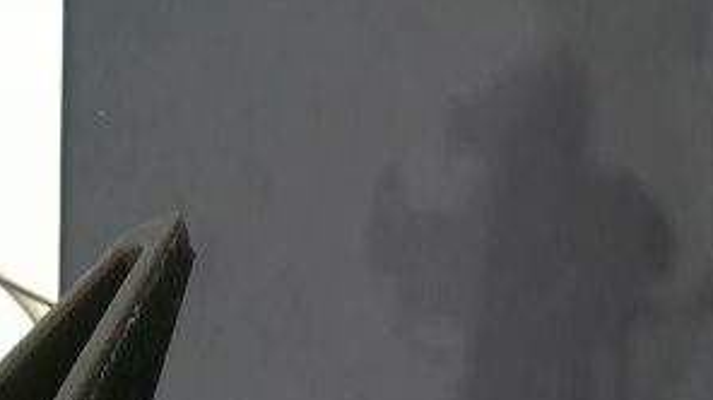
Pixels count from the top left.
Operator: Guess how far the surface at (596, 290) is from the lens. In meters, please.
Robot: About 0.346 meters.
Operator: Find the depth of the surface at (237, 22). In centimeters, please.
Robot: 36.6 centimeters or so.
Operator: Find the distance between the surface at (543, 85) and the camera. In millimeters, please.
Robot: The camera is 338 millimeters from the surface at (543, 85).
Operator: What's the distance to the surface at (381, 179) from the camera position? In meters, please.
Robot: 0.362 meters from the camera.
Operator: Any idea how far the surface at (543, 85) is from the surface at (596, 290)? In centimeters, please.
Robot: Somewhere around 9.5 centimeters.
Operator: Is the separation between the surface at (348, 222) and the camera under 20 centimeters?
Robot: nope
